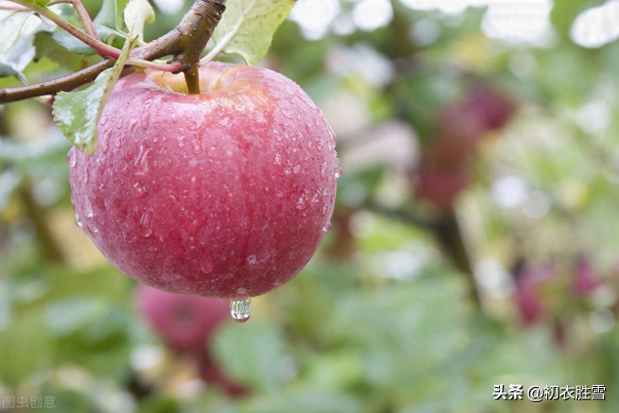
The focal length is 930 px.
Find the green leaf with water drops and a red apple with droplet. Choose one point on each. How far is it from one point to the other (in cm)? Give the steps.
Green leaf with water drops: at (87, 105), depth ≈ 25.9 cm
Red apple with droplet: at (208, 181), depth ≈ 27.9 cm
Difference in the image plane ≈ 3.8 cm
Depth difference = 27.9 - 25.9 = 2.0 cm
Straight-line distance = √(difference in the image plane² + depth difference²) = √(3.8² + 2.0²) = 4.3 cm
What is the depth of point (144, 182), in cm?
28.0
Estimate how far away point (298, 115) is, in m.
0.293
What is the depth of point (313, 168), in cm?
29.1
